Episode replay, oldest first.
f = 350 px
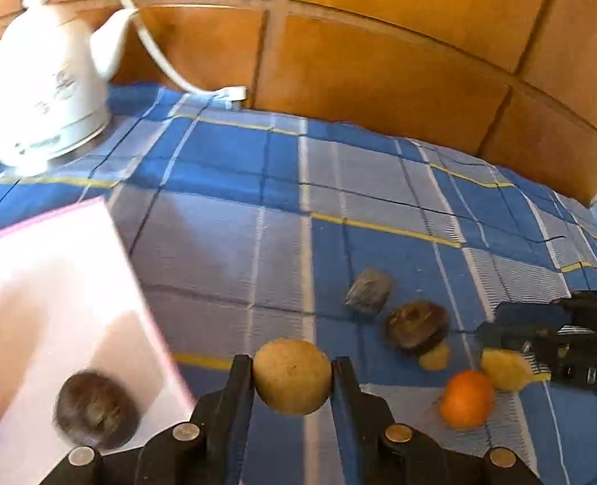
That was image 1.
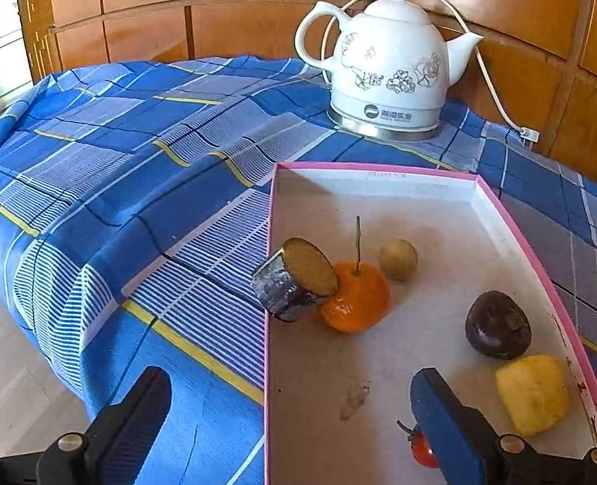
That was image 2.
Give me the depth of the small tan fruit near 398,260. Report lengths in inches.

8.5

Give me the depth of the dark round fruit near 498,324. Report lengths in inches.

6.8

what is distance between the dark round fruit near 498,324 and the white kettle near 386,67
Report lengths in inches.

11.8

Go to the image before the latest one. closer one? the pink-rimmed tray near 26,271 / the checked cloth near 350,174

pink-rimmed tray

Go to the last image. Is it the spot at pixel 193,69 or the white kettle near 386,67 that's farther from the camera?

spot at pixel 193,69

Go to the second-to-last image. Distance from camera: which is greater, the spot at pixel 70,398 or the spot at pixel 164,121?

spot at pixel 164,121

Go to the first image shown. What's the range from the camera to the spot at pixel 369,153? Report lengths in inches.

17.1

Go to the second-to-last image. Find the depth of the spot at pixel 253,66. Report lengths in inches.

17.5

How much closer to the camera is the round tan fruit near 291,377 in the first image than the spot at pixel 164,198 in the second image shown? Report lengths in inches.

6.1

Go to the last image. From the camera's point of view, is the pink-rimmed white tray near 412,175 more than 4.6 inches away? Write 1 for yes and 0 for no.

1

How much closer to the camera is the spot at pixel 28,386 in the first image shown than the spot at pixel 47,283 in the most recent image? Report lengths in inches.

2.8

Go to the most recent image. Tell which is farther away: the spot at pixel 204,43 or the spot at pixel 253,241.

spot at pixel 204,43

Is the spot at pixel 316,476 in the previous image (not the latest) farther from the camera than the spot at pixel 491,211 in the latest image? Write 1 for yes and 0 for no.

0

